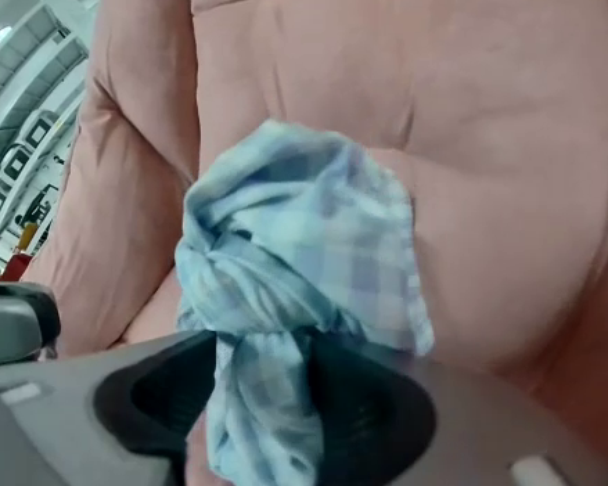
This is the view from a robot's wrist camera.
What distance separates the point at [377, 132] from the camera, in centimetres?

Roughly 13.1 cm.

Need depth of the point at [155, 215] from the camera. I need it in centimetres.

About 22.0 cm from the camera.

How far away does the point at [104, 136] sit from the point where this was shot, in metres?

About 0.168 m.

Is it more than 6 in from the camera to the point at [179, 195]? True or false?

True

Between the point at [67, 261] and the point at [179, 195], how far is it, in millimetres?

Roughly 175 mm.

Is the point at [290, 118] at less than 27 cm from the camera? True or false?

True

